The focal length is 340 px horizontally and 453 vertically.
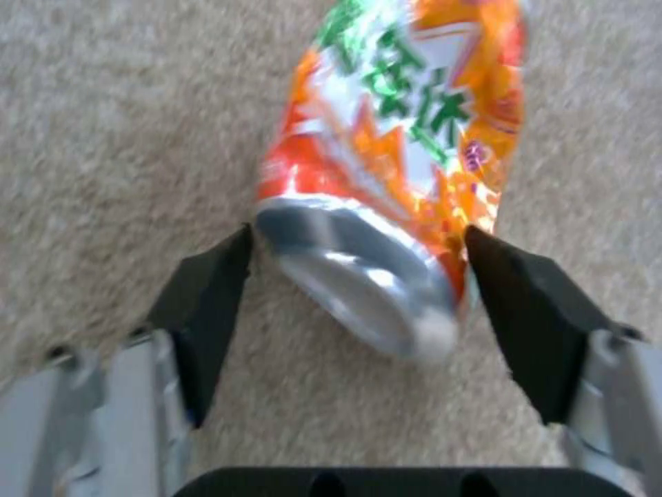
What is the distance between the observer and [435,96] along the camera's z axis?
0.405ft

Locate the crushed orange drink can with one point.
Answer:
(397, 172)
